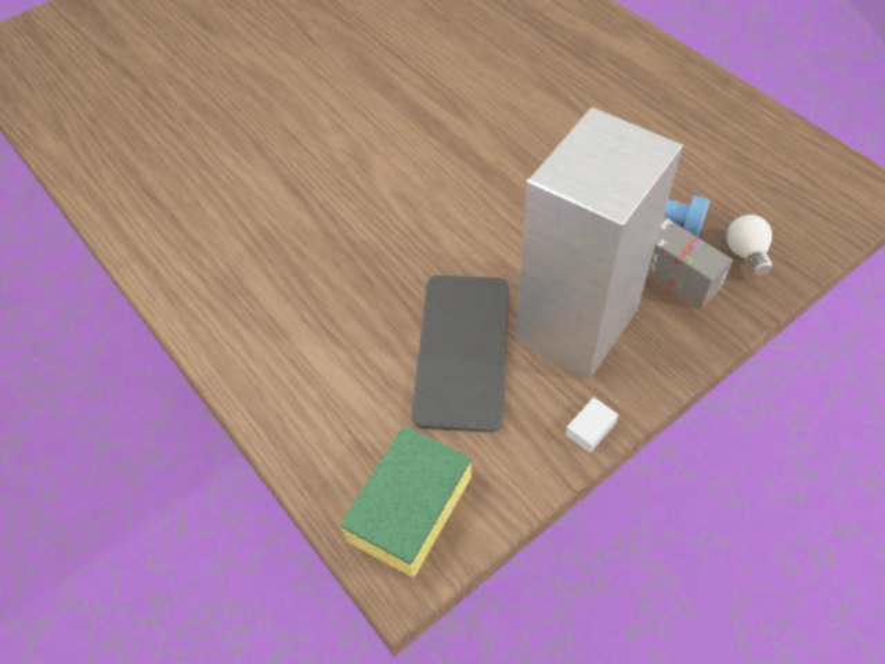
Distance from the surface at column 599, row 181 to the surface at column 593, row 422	20.0 cm
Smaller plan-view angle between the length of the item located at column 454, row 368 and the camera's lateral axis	85 deg
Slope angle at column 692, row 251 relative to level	0 deg
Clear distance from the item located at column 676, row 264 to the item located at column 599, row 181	4.0 cm
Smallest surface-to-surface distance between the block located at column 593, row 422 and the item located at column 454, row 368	5.1 cm
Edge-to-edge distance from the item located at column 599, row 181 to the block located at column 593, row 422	2.3 cm
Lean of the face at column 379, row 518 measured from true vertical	90 deg
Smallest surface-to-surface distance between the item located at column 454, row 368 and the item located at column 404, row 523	1.6 cm
